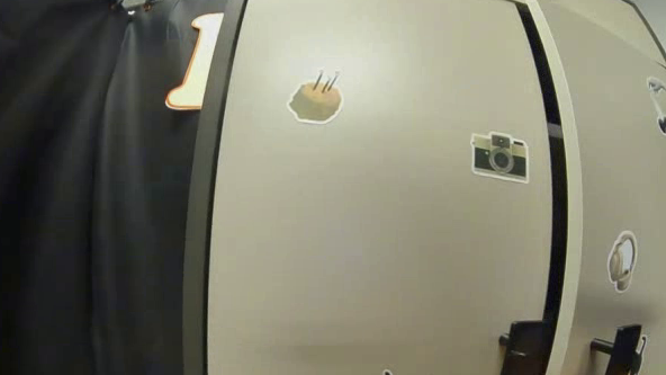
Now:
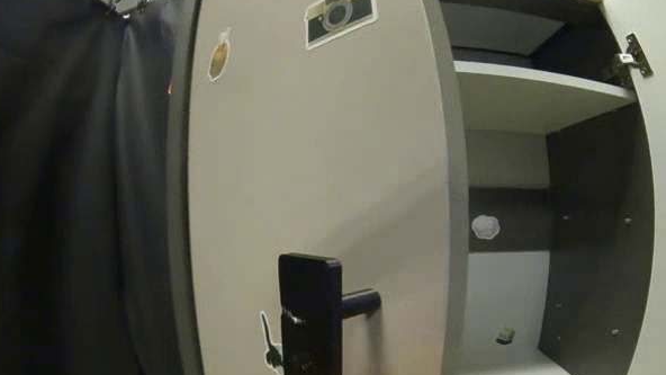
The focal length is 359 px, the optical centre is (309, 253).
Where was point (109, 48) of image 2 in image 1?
[108, 44]
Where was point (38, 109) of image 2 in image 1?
[23, 101]
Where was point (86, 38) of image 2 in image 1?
[86, 29]
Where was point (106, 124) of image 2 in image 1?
[92, 127]
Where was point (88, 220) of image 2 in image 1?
[60, 234]
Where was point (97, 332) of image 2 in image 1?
[61, 360]
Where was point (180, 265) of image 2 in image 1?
[202, 329]
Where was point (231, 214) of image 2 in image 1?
[306, 289]
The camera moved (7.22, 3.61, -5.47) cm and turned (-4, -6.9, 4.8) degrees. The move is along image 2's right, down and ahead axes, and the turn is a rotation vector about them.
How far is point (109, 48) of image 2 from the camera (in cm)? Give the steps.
Same point in image 1: (108, 44)
Lens distortion: too large to triangulate
Estimated depth ≈ 67.9 cm
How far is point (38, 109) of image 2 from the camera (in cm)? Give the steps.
Same point in image 1: (23, 101)
Lens distortion: too large to triangulate
Estimated depth ≈ 49.5 cm
